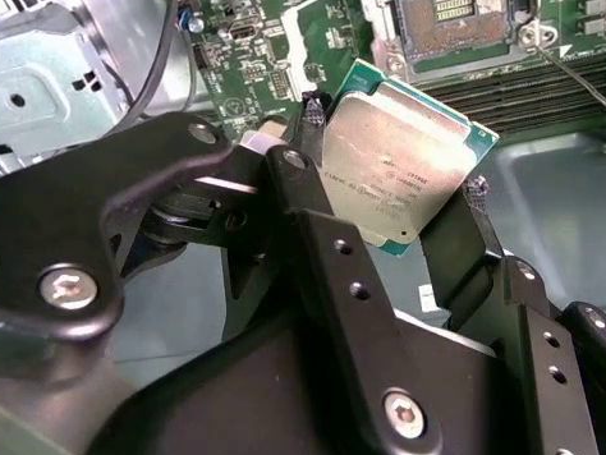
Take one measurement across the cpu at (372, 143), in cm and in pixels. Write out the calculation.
Real size ≈ 4.4 cm
Edges: (327, 111), (447, 198)
Apparent size = √((447 - 327)² + (198 - 111)²) = 148 px
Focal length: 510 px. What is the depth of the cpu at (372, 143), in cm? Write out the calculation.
Distance = focal length · real size / apparent size = 510 · 4.4 / 148 = 15.2 cm
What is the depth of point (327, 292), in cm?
7.7
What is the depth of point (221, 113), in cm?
29.9
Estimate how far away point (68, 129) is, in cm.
21.4
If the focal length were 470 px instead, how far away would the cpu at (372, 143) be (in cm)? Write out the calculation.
Distance = focal length · real size / apparent size = 470 · 4.4 / 148 = 14.0 cm
